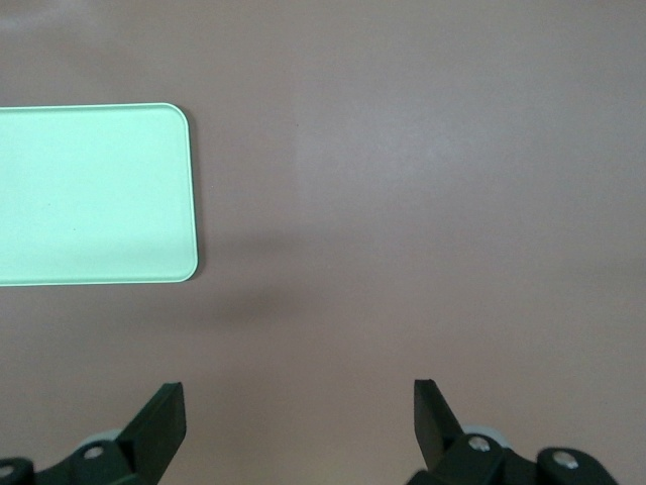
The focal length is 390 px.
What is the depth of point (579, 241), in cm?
59.3
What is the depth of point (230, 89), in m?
0.57
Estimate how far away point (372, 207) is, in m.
0.59
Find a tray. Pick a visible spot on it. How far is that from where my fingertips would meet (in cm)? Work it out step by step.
Where the fingertips would meet: pixel (299, 386), depth ≈ 16.4 cm
Tray: pixel (97, 184), depth ≈ 58.5 cm
Forward = object depth − fingertip depth = 58.5 − 16.4 = 42.1 cm
Right of the fingertips ≈ -33.3 cm
Down from the fingertips ≈ -15.0 cm
Distance = √(forward² + right² + down²) = √(42.1² + (-33.3)² + (-15.0)²) = 55.7 cm
